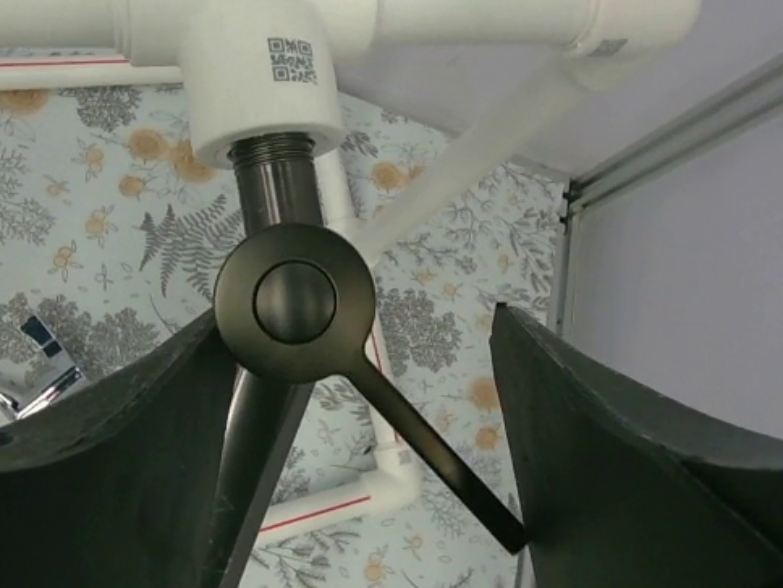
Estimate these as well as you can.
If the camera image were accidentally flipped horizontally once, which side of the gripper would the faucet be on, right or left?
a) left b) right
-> b
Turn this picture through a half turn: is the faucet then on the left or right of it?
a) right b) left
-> a
